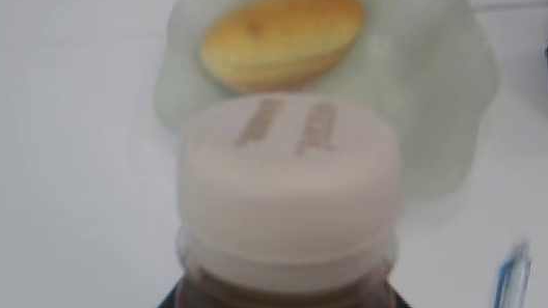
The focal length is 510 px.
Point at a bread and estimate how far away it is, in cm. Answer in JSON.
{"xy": [284, 38], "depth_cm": 32.5}
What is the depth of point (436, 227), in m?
0.339
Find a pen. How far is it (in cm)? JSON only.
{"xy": [513, 277], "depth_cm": 31.7}
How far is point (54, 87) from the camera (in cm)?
39.4
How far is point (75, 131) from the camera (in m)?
0.379
